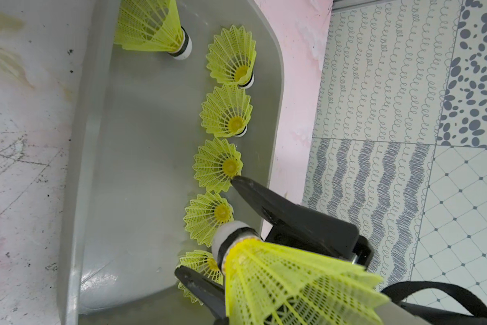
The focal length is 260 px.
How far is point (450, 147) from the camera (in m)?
0.568
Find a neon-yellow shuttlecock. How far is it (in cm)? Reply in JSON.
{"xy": [232, 56], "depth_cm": 32.0}
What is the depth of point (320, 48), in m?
0.617
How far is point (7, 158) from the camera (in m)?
0.182
